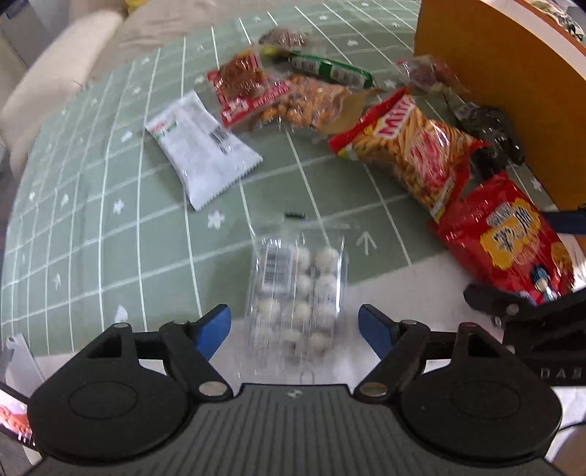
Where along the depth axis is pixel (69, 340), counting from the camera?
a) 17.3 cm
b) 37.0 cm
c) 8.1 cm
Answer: a)
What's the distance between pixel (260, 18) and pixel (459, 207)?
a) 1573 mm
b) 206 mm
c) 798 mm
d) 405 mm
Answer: d)
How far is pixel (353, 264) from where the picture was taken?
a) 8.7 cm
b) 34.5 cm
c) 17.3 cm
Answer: c)
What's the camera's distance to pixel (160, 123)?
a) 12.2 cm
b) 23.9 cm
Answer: b)
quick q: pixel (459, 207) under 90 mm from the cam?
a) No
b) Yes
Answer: a)
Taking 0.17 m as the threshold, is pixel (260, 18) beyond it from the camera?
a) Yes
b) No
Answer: a)
